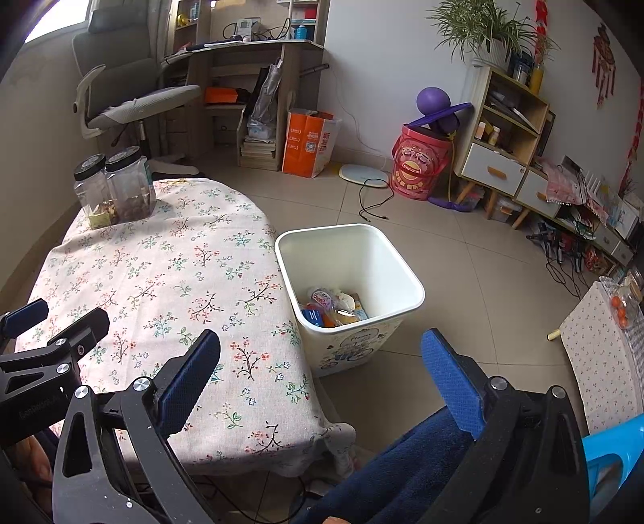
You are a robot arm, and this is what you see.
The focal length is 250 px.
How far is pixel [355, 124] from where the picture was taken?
1271 mm

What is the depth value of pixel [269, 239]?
462 mm

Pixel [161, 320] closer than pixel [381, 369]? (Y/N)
Y

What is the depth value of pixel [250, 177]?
1199 mm

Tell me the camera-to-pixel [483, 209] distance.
1262 mm

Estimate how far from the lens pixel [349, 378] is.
551 mm

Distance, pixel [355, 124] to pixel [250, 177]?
671 mm

